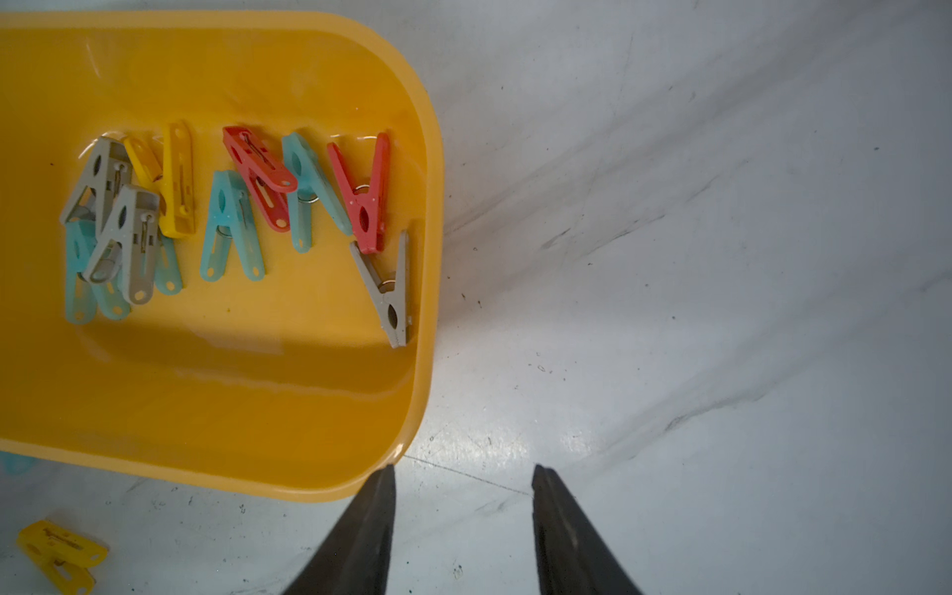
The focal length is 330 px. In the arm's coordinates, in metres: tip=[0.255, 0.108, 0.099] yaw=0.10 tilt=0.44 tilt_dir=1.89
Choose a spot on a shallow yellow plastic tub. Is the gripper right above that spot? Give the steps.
Shallow yellow plastic tub: pixel (249, 387)
Going straight down, the gripper lands at: (484, 392)
Offset right in the picture ≈ -0.135 m
Offset up in the picture ≈ -0.001 m
Picture right, in the arm's axes = (cos(yaw), sin(yaw)) = (cos(0.10), sin(0.10)) = (0.995, 0.100)
Picture up, in the arm's axes = (-sin(yaw), cos(yaw)) = (-0.100, 0.995)
Move = offset right × picture right + offset up × picture up = -0.135 × (0.995, 0.100) + (-0.001) × (-0.100, 0.995) = (-0.134, -0.014) m
Goal = tip + move = (0.255, 0.108) + (-0.134, -0.014) = (0.121, 0.094) m
Length of the move = √((-0.134)² + (-0.014)²) = 0.135 m
Lined up (within 0.02 m)? 0.135 ≥ 0.02, so no
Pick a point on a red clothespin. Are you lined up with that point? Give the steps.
Red clothespin: pixel (259, 168)
Going straight down, the gripper lands at: (484, 392)
Offset right in the picture ≈ -0.114 m
Offset up in the picture ≈ 0.109 m
Picture right, in the arm's axes = (cos(yaw), sin(yaw)) = (cos(0.10), sin(0.10)) = (0.995, 0.100)
Picture up, in the arm's axes = (-sin(yaw), cos(yaw)) = (-0.100, 0.995)
Move = offset right × picture right + offset up × picture up = -0.114 × (0.995, 0.100) + 0.109 × (-0.100, 0.995) = (-0.124, 0.097) m
Goal = tip + move = (0.255, 0.108) + (-0.124, 0.097) = (0.131, 0.205) m
Length of the move = √((-0.124)² + 0.097²) = 0.157 m
Lined up (within 0.02 m)? 0.157 ≥ 0.02, so no
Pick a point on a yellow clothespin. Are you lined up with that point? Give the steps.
Yellow clothespin: pixel (74, 550)
Going straight down, the gripper lands at: (484, 392)
Offset right in the picture ≈ -0.266 m
Offset up in the picture ≈ -0.107 m
Picture right, in the arm's axes = (cos(yaw), sin(yaw)) = (cos(0.10), sin(0.10)) = (0.995, 0.100)
Picture up, in the arm's axes = (-sin(yaw), cos(yaw)) = (-0.100, 0.995)
Move = offset right × picture right + offset up × picture up = -0.266 × (0.995, 0.100) + (-0.107) × (-0.100, 0.995) = (-0.254, -0.133) m
Goal = tip + move = (0.255, 0.108) + (-0.254, -0.133) = (0.001, -0.025) m
Length of the move = √((-0.254)² + (-0.133)²) = 0.287 m
Lined up (within 0.02 m)? 0.287 ≥ 0.02, so no
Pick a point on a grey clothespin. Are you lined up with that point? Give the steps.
Grey clothespin: pixel (127, 246)
Going straight down, the gripper lands at: (484, 392)
Offset right in the picture ≈ -0.182 m
Offset up in the picture ≈ 0.072 m
Picture right, in the arm's axes = (cos(yaw), sin(yaw)) = (cos(0.10), sin(0.10)) = (0.995, 0.100)
Picture up, in the arm's axes = (-sin(yaw), cos(yaw)) = (-0.100, 0.995)
Move = offset right × picture right + offset up × picture up = -0.182 × (0.995, 0.100) + 0.072 × (-0.100, 0.995) = (-0.188, 0.053) m
Goal = tip + move = (0.255, 0.108) + (-0.188, 0.053) = (0.067, 0.161) m
Length of the move = √((-0.188)² + 0.053²) = 0.195 m
Lined up (within 0.02 m)? 0.195 ≥ 0.02, so no
